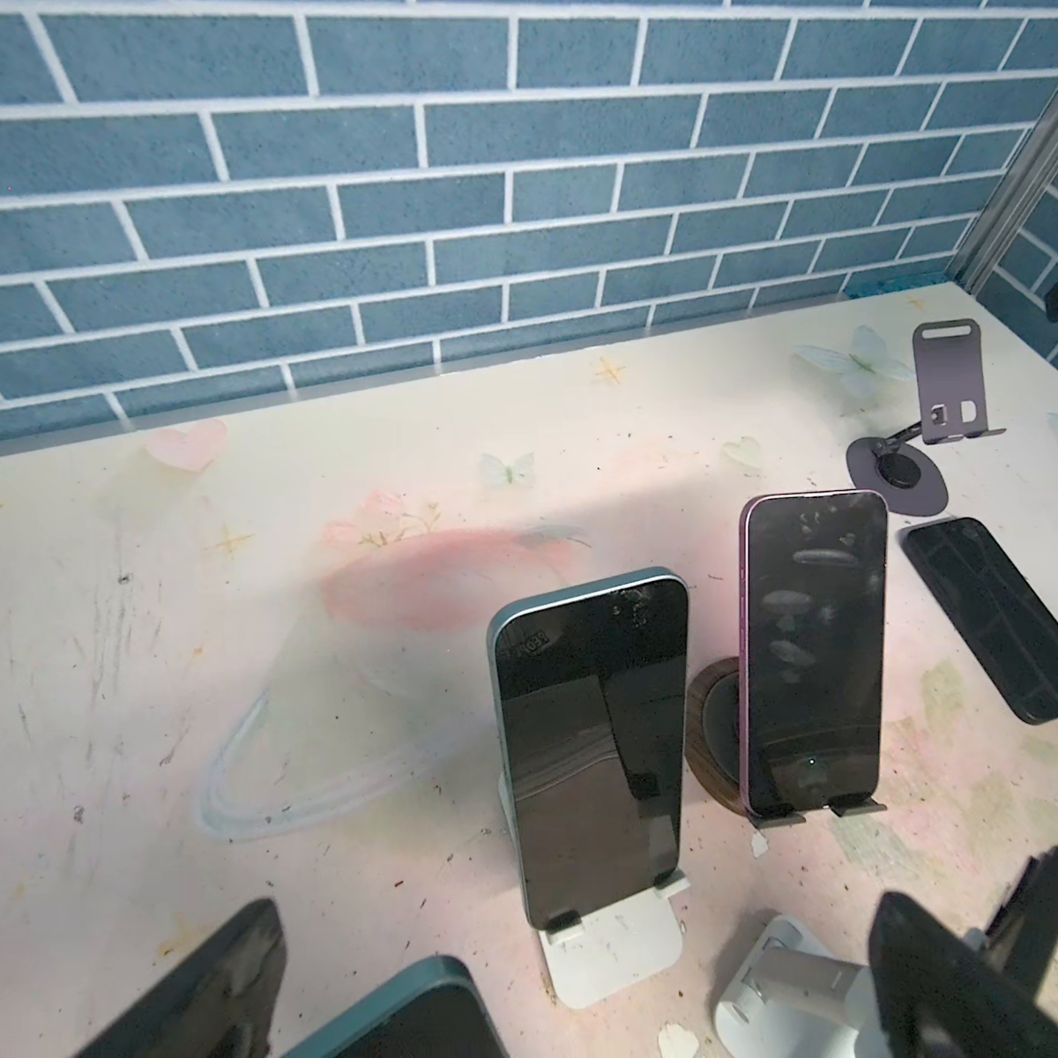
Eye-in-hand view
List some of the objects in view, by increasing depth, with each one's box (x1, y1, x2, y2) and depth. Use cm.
light blue smartphone: [284, 956, 506, 1058]; 13.0 cm
black smartphone: [489, 568, 689, 930]; 20.1 cm
white phone stand: [713, 914, 890, 1058]; 24.5 cm
black smartphone: [739, 490, 887, 819]; 26.9 cm
white phone stand: [499, 775, 689, 1010]; 27.9 cm
dark gray phone stand: [846, 319, 1004, 517]; 42.7 cm

